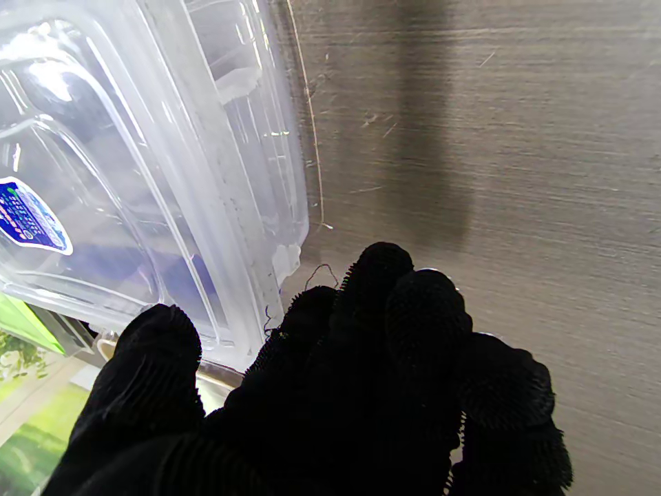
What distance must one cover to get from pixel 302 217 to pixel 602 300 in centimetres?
12.4

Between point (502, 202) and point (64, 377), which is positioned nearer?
point (502, 202)

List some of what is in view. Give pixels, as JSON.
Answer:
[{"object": "clear container", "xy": [76, 158]}]

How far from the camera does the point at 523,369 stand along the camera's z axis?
0.325ft

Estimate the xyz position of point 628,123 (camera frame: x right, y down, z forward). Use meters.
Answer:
(0.085, -0.035, 0.121)

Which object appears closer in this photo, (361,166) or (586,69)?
(586,69)

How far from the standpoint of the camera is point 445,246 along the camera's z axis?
0.562 feet

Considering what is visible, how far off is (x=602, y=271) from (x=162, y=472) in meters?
0.16

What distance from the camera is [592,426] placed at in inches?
8.27

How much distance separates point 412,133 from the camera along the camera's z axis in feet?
0.47

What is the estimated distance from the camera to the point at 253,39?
0.12m

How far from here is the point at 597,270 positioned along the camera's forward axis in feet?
0.51

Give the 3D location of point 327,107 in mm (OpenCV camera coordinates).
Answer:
(-2, -54, 149)

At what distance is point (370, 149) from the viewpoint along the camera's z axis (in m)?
0.15

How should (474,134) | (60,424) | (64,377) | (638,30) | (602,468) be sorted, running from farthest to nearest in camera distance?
1. (64,377)
2. (60,424)
3. (602,468)
4. (474,134)
5. (638,30)

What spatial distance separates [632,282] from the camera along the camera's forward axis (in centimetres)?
15.2

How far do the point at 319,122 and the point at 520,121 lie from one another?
69 mm

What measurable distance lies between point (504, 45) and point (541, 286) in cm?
9.6
